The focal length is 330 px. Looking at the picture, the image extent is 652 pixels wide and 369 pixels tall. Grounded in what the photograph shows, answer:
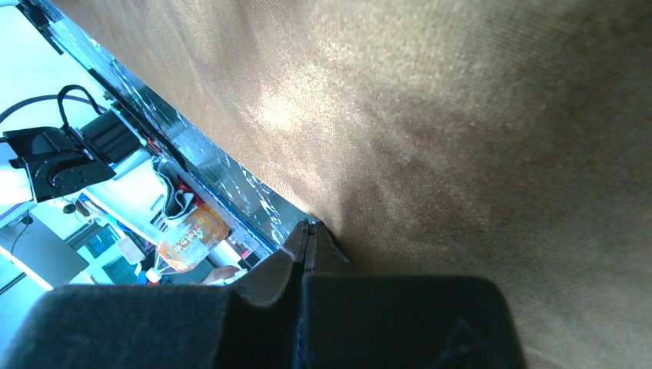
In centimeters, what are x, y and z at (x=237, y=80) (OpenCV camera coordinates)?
(-3.0, -3.6, 11.1)

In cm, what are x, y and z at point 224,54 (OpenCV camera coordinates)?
(-3.3, -4.3, 10.7)

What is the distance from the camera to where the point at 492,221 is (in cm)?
6.6

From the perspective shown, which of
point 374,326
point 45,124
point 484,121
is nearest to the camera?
point 374,326

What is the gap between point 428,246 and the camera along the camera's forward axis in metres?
0.090

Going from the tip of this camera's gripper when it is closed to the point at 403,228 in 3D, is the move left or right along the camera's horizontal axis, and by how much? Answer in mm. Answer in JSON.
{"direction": "right", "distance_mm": 29}

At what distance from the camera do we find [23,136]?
1.267 feet

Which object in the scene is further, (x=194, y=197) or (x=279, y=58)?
(x=194, y=197)

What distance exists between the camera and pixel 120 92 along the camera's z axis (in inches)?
16.05

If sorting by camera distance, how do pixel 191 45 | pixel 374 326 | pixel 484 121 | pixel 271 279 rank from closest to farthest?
pixel 374 326 → pixel 484 121 → pixel 271 279 → pixel 191 45

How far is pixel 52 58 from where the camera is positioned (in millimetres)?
589

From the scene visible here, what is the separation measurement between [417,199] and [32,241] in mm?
1144

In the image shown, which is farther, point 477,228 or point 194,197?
point 194,197

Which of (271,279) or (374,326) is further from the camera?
(271,279)

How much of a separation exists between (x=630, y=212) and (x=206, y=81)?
0.435 feet

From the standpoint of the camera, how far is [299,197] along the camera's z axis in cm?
13.7

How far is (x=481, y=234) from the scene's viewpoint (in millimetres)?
71

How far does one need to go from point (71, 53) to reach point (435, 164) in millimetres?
626

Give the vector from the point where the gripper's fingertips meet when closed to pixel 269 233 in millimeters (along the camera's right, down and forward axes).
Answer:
(-44, 24, 155)

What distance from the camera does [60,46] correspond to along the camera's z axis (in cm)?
56.3

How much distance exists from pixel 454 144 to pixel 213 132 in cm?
13.5

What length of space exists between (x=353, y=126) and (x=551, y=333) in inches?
2.55

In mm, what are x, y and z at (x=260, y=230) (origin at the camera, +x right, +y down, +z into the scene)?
(-70, 45, 354)

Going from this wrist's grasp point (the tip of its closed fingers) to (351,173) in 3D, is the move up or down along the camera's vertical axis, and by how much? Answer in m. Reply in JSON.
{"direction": "up", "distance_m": 0.022}

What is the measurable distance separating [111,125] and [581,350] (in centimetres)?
50.4

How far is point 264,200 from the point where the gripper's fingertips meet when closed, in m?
0.070

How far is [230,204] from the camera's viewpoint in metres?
0.373
